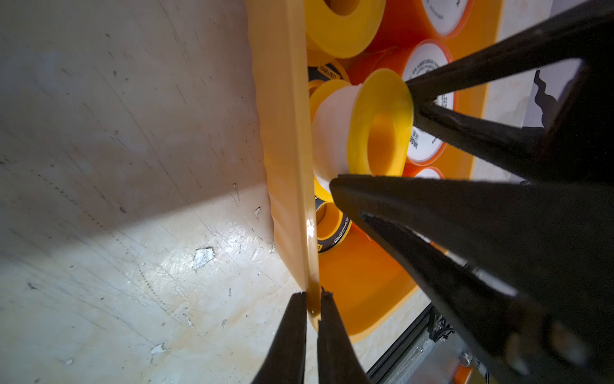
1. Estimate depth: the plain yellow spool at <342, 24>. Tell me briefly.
Maybe 9.3 cm.
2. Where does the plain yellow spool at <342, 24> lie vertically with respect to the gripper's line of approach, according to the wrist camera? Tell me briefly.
You need 10.4 cm up.
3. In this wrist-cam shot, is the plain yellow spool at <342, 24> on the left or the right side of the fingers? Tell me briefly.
Hmm, right.
